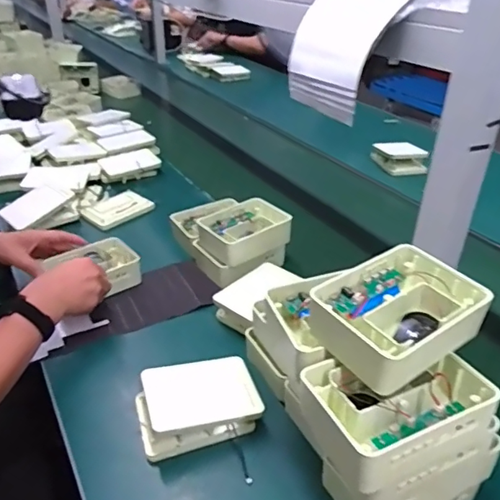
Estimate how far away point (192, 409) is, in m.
0.598
